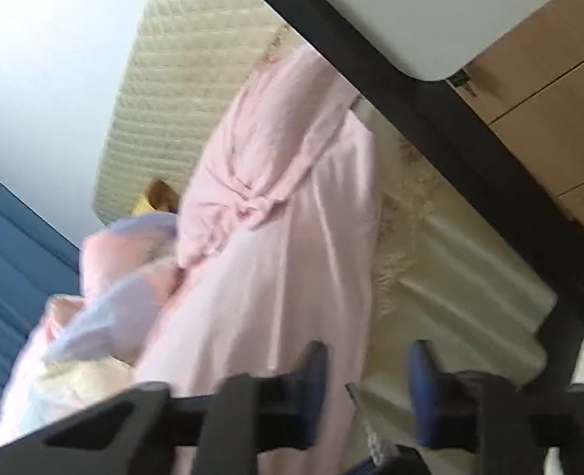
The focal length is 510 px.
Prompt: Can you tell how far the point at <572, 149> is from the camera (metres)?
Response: 0.550 metres.

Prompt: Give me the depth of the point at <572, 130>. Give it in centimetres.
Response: 53.2 centimetres.

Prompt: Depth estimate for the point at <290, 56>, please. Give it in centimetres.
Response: 74.3 centimetres.

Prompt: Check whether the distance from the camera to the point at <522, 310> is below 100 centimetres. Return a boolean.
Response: True

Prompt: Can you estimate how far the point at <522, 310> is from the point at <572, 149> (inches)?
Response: 9.5 inches.

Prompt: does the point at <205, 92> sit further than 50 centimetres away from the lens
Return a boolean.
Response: True

